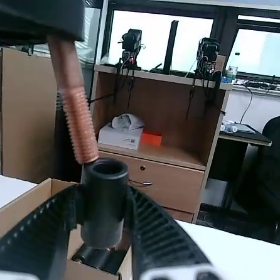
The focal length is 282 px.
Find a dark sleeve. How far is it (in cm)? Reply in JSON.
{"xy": [104, 201], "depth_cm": 12.4}
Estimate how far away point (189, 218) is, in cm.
125.0
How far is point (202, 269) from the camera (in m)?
0.079
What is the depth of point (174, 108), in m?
1.449
